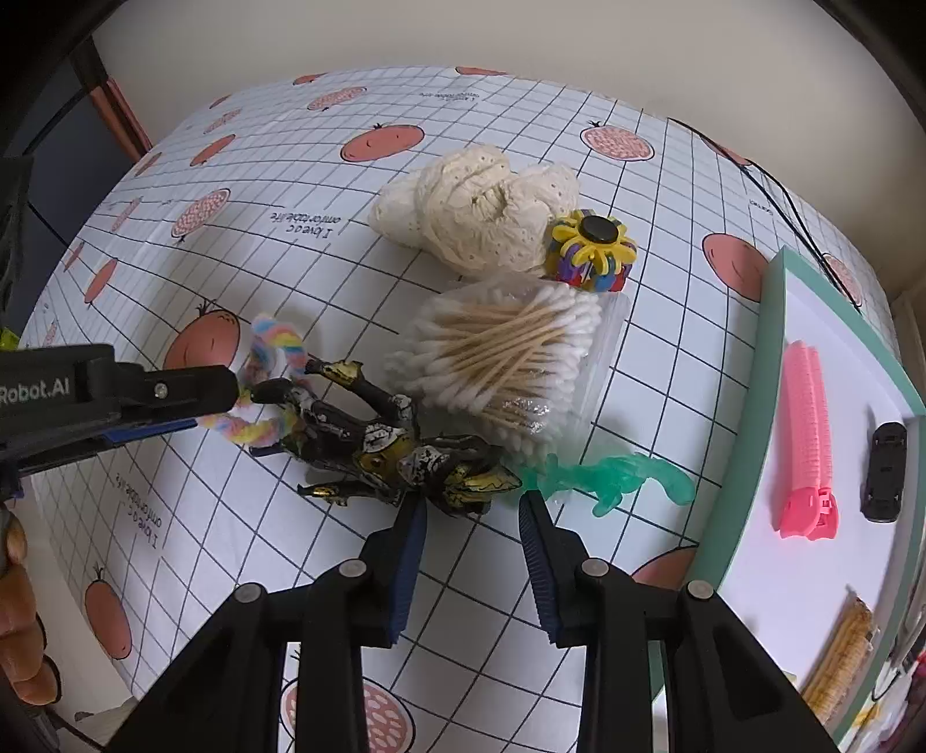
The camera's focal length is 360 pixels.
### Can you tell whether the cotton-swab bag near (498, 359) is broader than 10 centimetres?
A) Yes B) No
B

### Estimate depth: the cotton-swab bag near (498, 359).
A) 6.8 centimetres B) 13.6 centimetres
B

